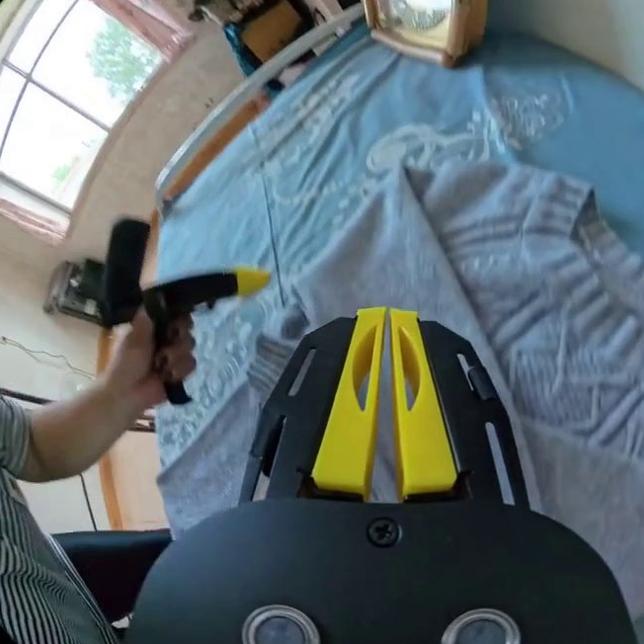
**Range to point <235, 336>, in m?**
0.493

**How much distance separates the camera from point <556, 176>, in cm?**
18.6

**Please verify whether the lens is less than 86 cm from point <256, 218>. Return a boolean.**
true

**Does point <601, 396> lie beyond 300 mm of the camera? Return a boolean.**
false

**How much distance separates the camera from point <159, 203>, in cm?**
92.4

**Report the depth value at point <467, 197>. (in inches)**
10.0

